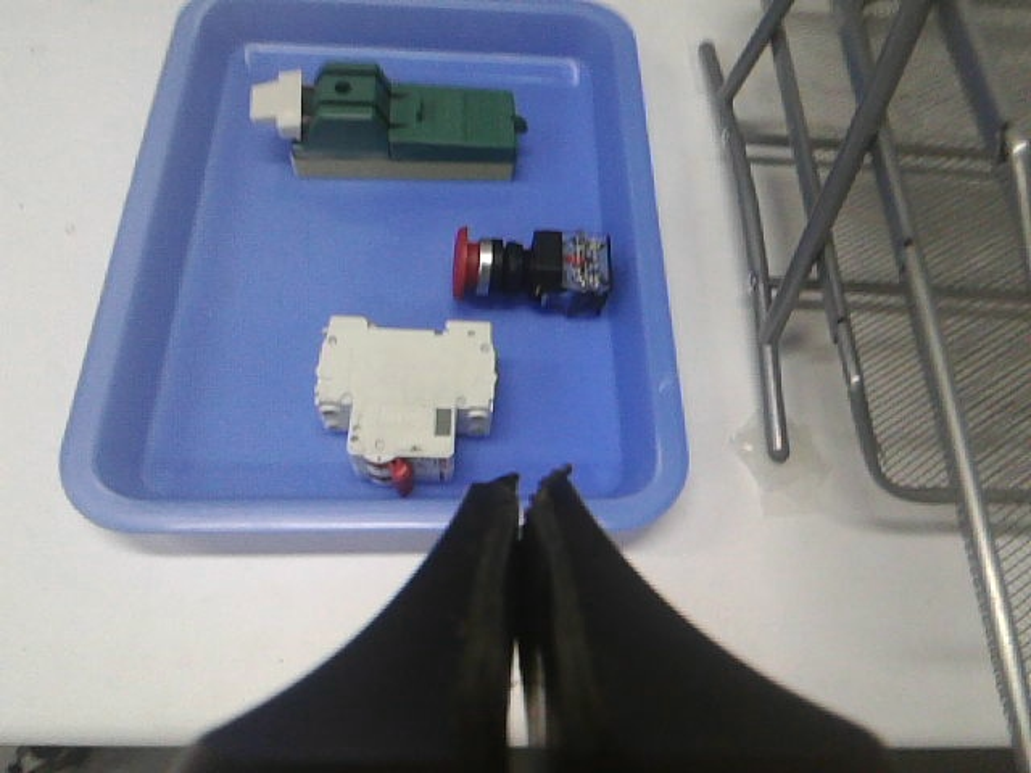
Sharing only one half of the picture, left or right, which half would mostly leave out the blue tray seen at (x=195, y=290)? right
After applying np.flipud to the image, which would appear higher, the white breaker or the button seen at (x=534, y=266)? the white breaker
